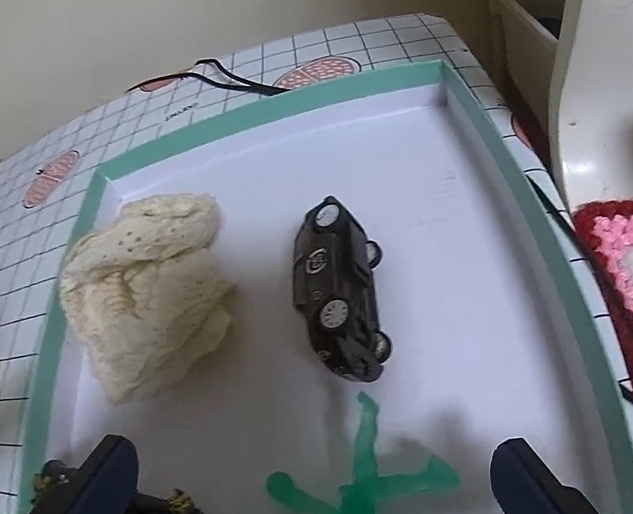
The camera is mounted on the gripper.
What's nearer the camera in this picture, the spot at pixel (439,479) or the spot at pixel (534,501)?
The spot at pixel (534,501) is closer.

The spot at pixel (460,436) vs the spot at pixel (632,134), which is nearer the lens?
the spot at pixel (460,436)

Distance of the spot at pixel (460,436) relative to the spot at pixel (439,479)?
~0.7 inches

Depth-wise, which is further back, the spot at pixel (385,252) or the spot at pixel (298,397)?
the spot at pixel (385,252)

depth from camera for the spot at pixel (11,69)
The depth is 16.2 inches.

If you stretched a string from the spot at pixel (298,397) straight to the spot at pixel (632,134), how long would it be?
That's roughly 8.8 inches.

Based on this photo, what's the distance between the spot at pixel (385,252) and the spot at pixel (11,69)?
About 21.3 inches, straight-line.

